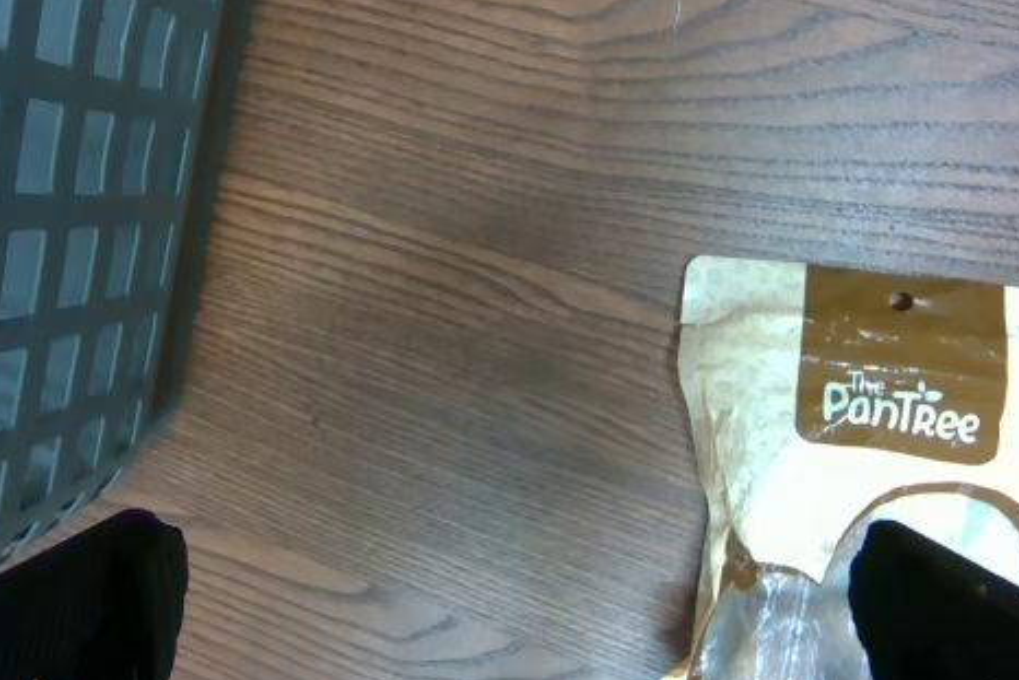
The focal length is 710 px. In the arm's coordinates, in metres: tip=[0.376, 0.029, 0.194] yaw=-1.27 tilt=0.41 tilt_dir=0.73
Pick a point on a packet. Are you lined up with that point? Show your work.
Packet: at (908, 399)
Where the gripper would land: (597, 344)
Gap right in the picture ≈ 0.109 m
Gap up in the picture ≈ -0.012 m
Picture right, in the arm's axes = (cos(yaw), sin(yaw)) = (cos(-1.27), sin(-1.27)) = (0.296, -0.955)
Picture up, in the arm's axes = (-sin(yaw), cos(yaw)) = (0.955, 0.296)
Move = gap right × picture right + gap up × picture up = 0.109 × (0.296, -0.955) + (-0.012) × (0.955, 0.296) = (0.021, -0.108) m
Goal = tip + move = (0.376, 0.029) + (0.021, -0.108) = (0.397, -0.079) m
Distance to move = √(0.021² + (-0.108)²) = 0.110 m
Lined up (within 0.02 m)? 0.110 ≥ 0.02, so no
